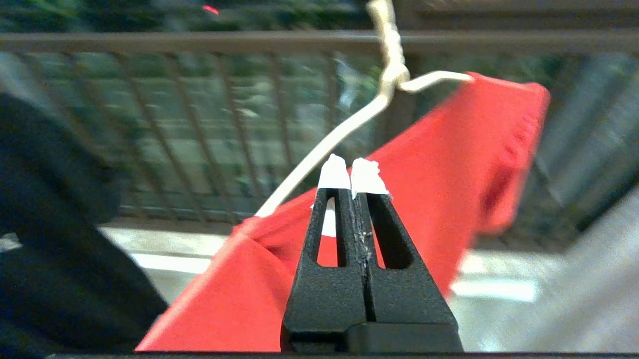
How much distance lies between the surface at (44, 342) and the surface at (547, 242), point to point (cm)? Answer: Around 143.7 cm.
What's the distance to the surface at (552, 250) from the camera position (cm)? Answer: Around 114.7 cm.
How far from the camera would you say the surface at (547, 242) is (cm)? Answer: Around 114.0 cm.
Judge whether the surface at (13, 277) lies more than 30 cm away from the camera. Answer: Yes.
